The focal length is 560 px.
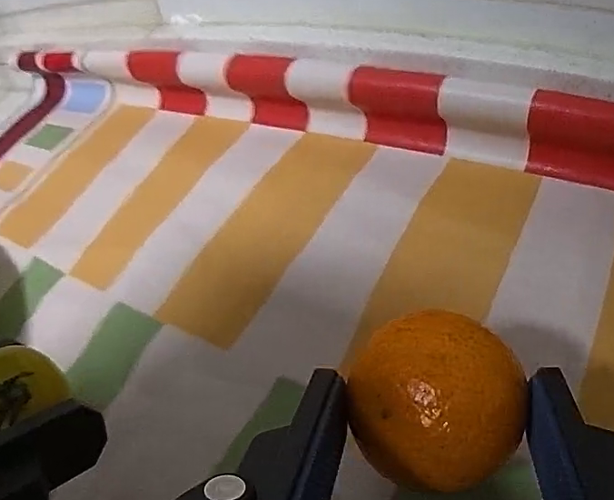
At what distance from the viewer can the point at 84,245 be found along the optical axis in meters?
0.241

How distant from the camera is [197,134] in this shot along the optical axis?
277mm

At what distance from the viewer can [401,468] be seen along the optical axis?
0.358ft

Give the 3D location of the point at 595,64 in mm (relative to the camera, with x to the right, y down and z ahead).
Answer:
(99, -66, 169)

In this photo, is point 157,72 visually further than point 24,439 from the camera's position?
Yes

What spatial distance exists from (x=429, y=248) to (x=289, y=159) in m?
0.083

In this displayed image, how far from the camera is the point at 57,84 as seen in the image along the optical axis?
360 mm

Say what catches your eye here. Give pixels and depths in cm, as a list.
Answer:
- orange [438,412]: 10.2 cm

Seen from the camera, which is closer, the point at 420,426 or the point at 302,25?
the point at 420,426

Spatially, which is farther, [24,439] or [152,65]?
[152,65]

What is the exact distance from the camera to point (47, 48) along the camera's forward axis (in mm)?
326

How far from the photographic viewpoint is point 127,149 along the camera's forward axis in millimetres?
286

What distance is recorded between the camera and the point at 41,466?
10.8 centimetres

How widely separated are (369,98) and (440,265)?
0.073 meters

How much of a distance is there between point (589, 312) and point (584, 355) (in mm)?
16

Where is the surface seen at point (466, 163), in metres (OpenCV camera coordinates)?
(0.062, -0.034, 0.212)

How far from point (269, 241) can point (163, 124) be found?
0.406 feet

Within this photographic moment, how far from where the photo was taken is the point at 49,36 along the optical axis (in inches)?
13.37
